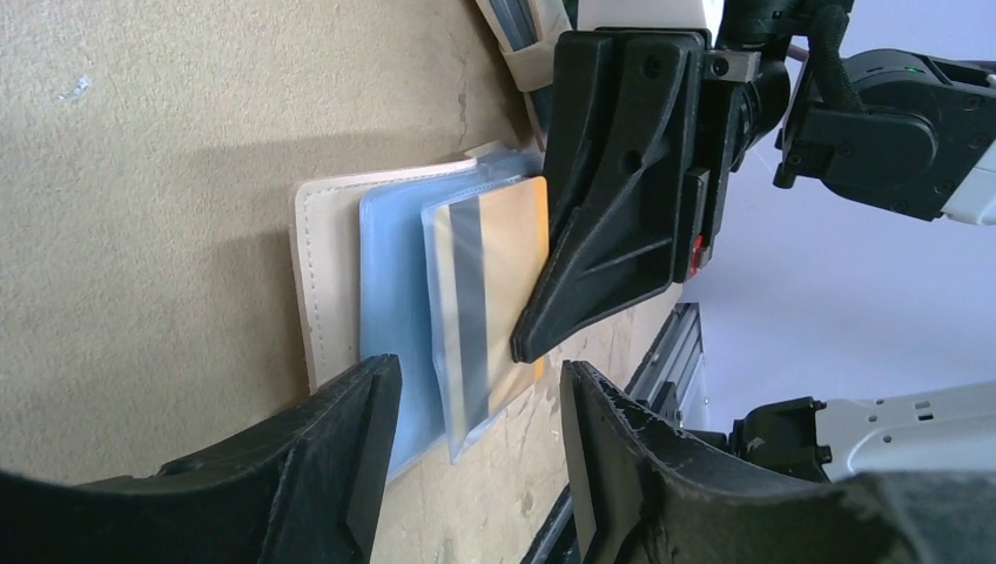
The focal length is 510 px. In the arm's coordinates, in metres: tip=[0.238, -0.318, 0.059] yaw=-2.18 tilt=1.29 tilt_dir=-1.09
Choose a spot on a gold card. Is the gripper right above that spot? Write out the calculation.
Gold card: at (492, 263)
Going straight down, the gripper lands at: (438, 368)
Error right in the picture ≈ 0.012 m
Error up in the picture ≈ 0.034 m
Picture right, in the arm's axes = (cos(yaw), sin(yaw)) = (cos(-2.18), sin(-2.18)) = (-0.572, -0.820)
Picture up, in the arm's axes = (-sin(yaw), cos(yaw)) = (0.820, -0.572)
Move = error right · picture right + error up · picture up = 0.012 · (-0.572, -0.820) + 0.034 · (0.820, -0.572) = (0.021, -0.029) m
New position = tip + move = (0.238, -0.318) + (0.021, -0.029) = (0.259, -0.347) m
Length of the move = √(0.021² + (-0.029)²) = 0.036 m
Lined up (within 0.02 m)? 0.036 ≥ 0.02, so no
